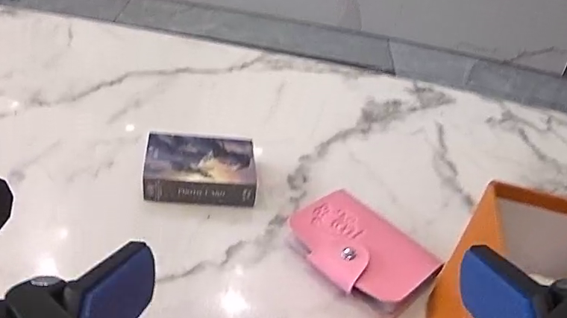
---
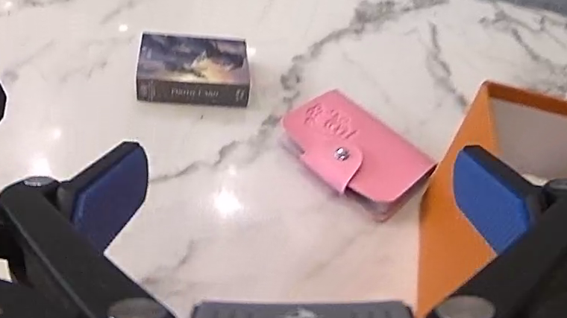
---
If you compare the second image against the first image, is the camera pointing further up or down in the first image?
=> up
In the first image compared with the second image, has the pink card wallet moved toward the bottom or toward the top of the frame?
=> toward the bottom
